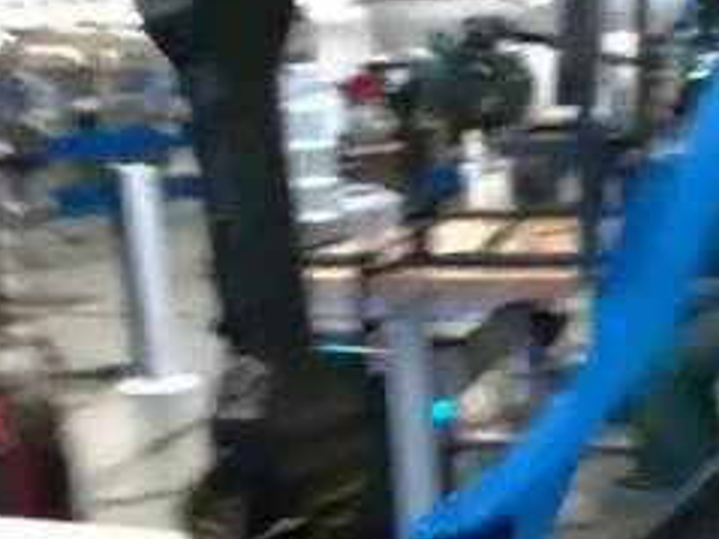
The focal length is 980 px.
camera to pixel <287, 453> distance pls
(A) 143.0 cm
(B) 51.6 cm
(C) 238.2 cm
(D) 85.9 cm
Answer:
B
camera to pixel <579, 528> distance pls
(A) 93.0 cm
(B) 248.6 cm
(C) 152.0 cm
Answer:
B
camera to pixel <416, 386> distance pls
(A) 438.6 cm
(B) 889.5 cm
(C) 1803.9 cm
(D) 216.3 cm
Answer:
D
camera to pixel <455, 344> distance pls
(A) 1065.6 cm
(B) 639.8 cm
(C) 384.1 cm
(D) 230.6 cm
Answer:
D
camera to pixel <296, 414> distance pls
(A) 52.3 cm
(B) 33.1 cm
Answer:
A
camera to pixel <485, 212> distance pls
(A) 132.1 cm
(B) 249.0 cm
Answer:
B
